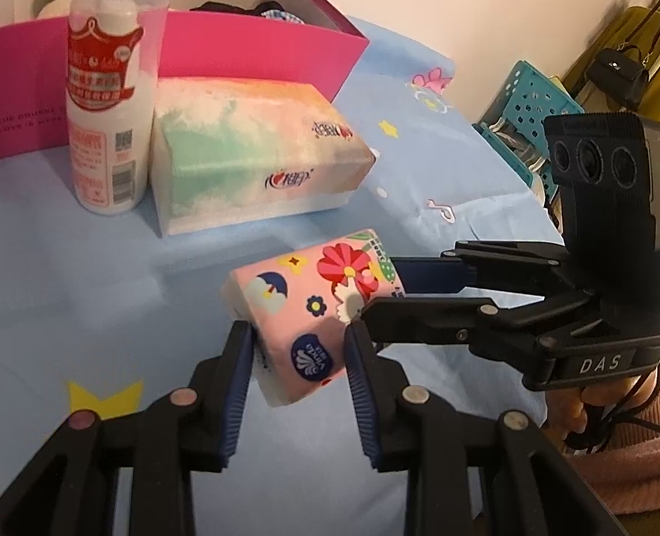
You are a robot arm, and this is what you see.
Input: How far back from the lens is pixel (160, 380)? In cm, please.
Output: 13.2
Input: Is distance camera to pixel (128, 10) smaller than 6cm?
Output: No.
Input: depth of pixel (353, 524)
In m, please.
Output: 0.131
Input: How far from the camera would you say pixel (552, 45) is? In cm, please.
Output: 64.4
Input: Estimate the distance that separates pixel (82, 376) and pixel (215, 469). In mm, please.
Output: 92
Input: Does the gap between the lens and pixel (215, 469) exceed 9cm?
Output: No.
